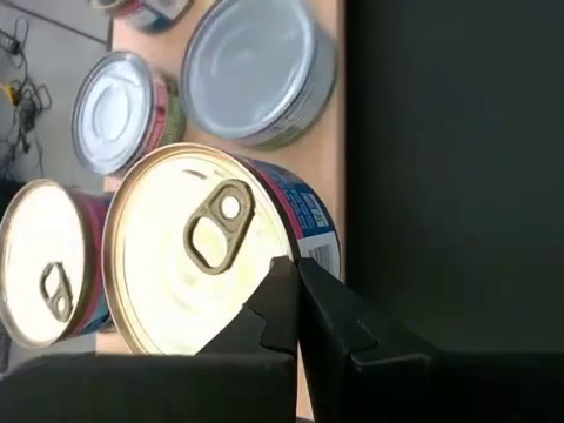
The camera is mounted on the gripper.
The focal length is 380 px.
Give the depth of pixel (4, 306) relative to the camera. No need to be exact. Write numbers in words. Answer: Two hundred five millimetres.
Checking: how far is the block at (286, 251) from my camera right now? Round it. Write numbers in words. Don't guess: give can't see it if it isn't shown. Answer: can't see it
Depth of the gold-topped tin at (189, 247) from the viewer? No need to be exact. Write numbers in words. Don't guess: give can't see it if it isn't shown. Answer: One hundred twenty-seven millimetres.
